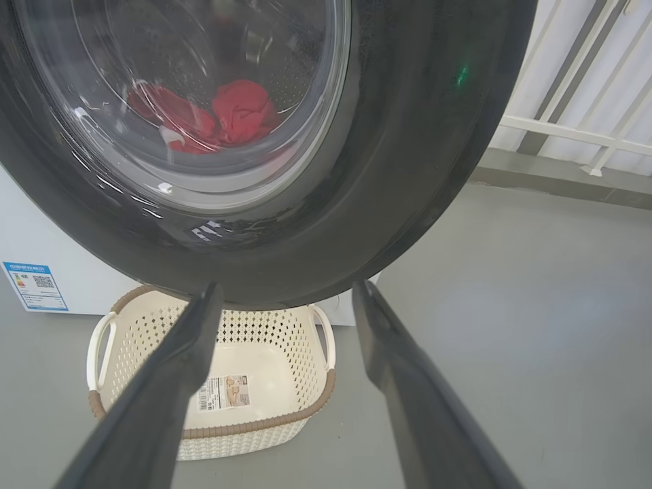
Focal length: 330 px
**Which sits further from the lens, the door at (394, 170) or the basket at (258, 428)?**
That would be the basket.

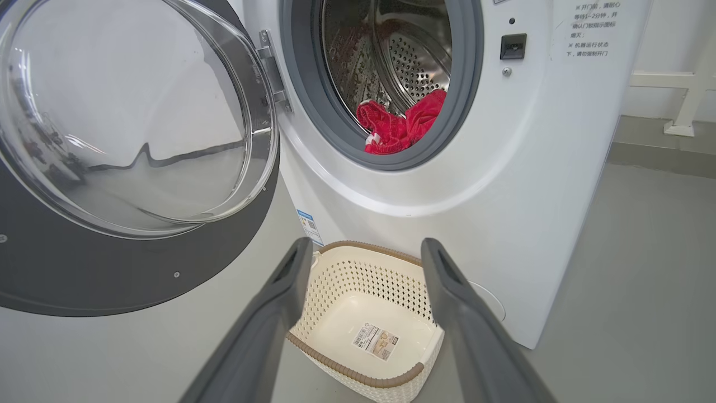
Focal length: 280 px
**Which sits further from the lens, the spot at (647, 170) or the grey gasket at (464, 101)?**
That would be the spot at (647, 170).

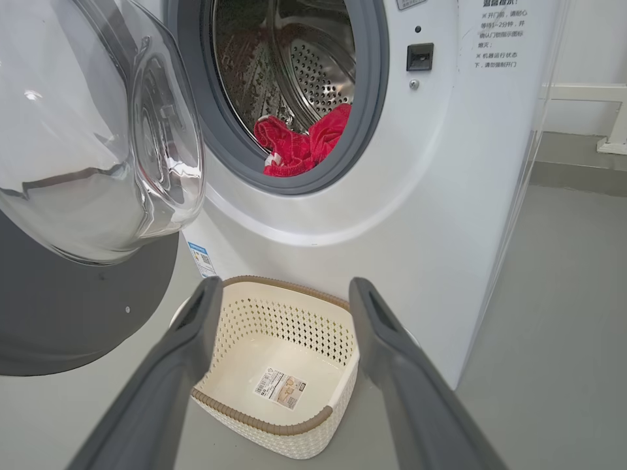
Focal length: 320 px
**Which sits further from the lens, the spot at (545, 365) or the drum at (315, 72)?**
That would be the drum at (315, 72).

